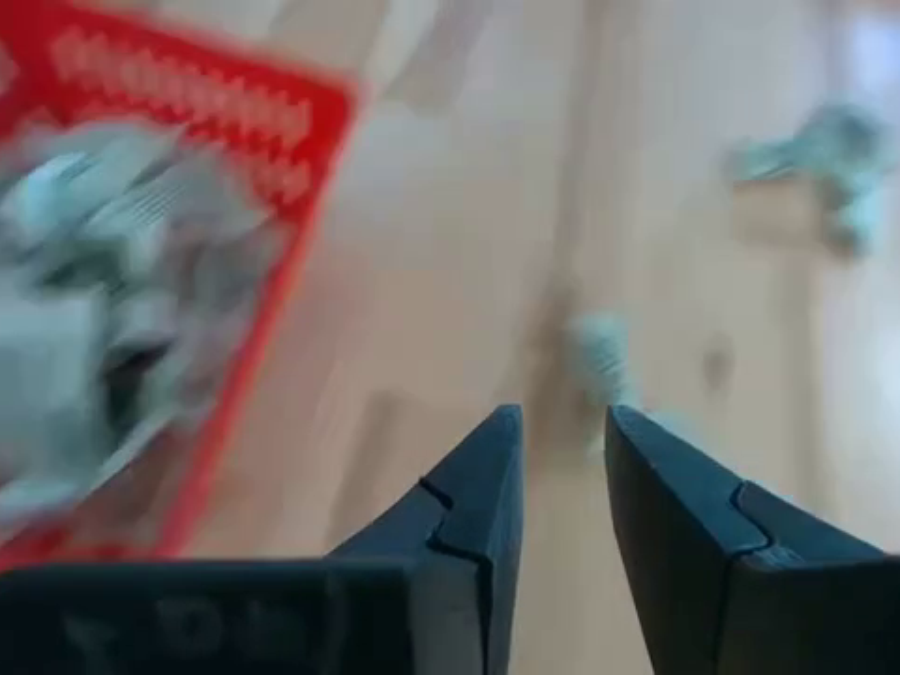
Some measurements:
Operator: How far forward, along the gripper's axis, is the red basket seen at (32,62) from the tips of the jaws in m? No need to be exact. Just the number.
Robot: 0.11
Operator: For the tool to point directly at the red basket, does it move up or down in the camera picture?
Robot: up
Operator: Which way should I jog the tool to line it up with the red basket, left or right?
Robot: left
